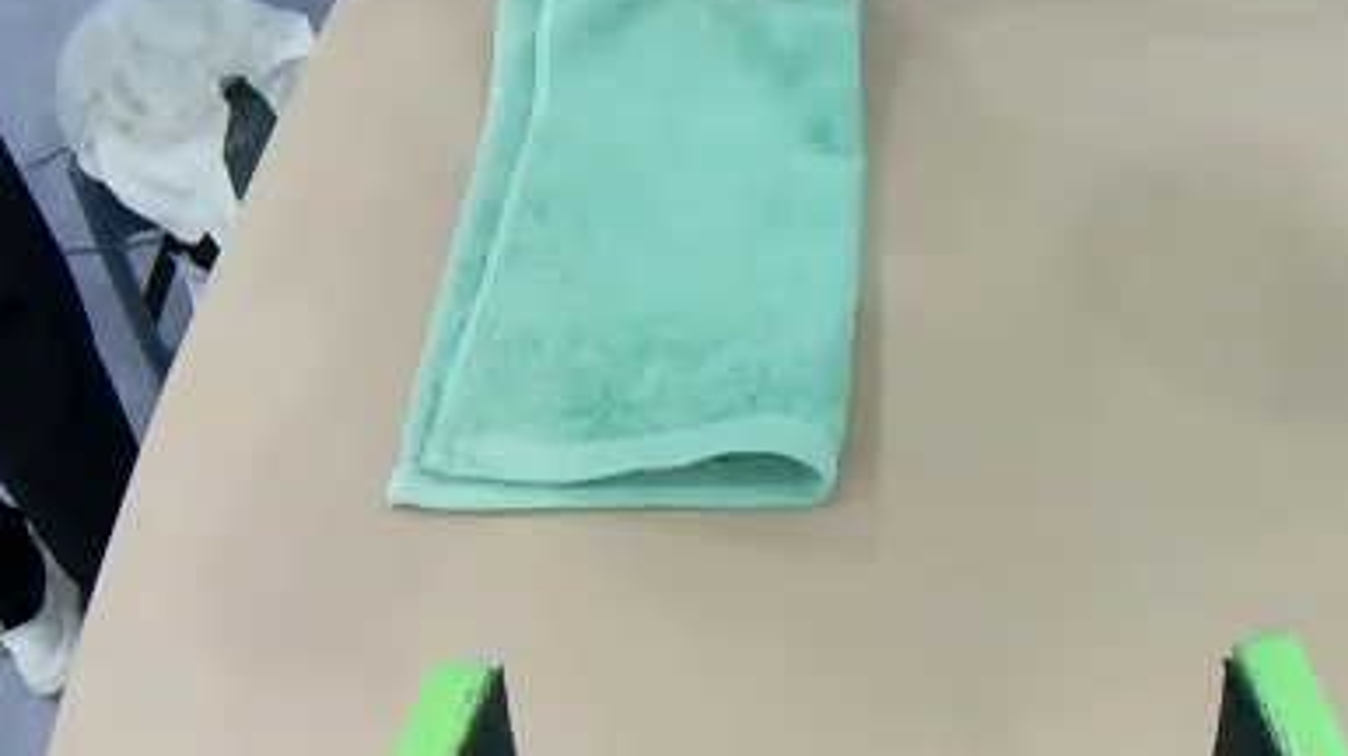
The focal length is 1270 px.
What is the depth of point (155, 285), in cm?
147.0
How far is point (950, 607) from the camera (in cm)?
43.3
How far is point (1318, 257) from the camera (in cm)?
53.2
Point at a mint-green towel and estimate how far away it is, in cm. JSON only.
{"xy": [638, 344], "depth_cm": 50.8}
